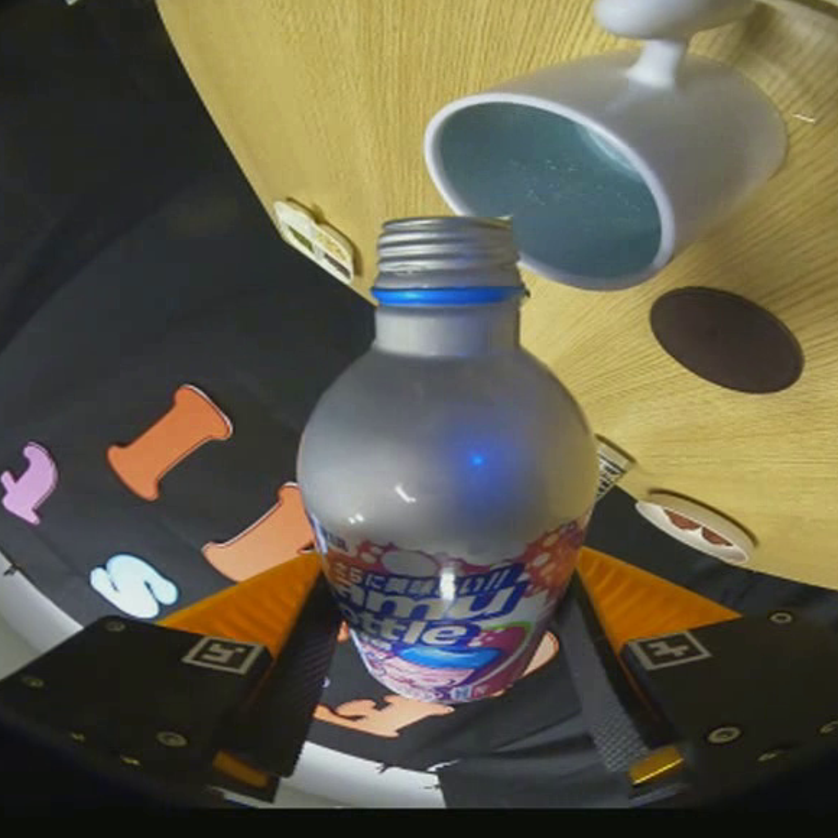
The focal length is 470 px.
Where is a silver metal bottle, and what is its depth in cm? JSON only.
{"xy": [450, 473], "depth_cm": 8.0}
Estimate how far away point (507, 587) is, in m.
0.088
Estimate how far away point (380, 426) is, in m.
0.084
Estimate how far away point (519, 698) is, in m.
0.645
